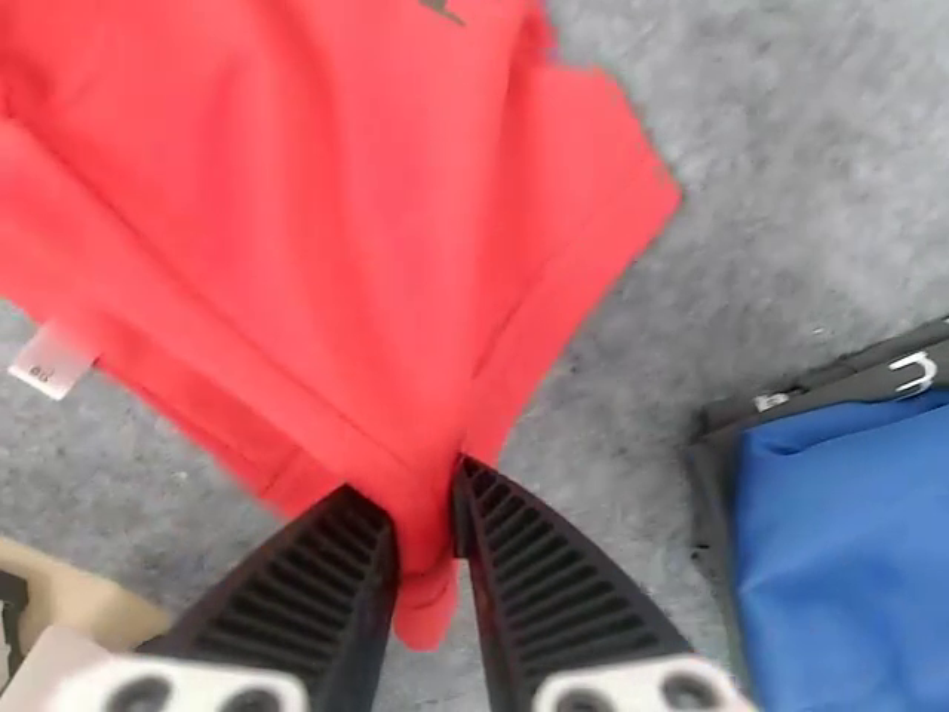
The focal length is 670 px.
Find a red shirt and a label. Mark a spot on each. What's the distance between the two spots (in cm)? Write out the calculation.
Red shirt: pixel (297, 221), depth ≈ 16.2 cm
Label: pixel (37, 361), depth ≈ 18.4 cm
Gap across the image ≈ 8.5 cm
Depth gap = 18.4 - 16.2 = 2.2 cm
Distance = sqrt(gap across the image^2 + depth gap^2) = sqrt(8.5^2 + 2.2^2) = 8.8 cm
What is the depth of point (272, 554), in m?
0.097
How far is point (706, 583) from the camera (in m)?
0.248
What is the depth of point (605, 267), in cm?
19.7
